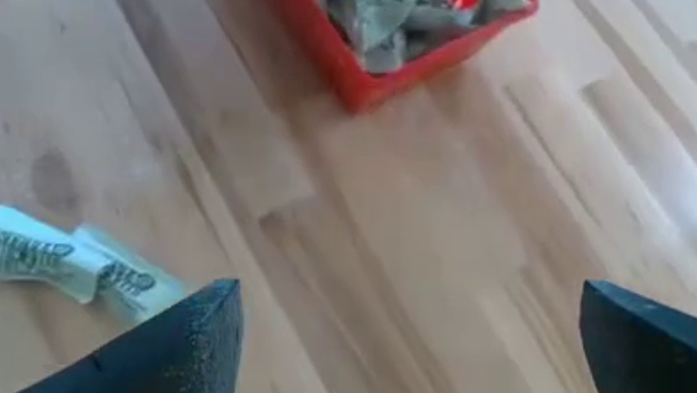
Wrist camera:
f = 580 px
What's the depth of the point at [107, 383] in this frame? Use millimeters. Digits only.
67
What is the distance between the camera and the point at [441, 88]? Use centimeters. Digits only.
33.4
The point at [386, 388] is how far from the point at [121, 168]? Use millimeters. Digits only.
163
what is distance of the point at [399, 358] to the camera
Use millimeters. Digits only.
270
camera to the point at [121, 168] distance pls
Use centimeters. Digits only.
27.9
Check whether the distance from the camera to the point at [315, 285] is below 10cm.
No.
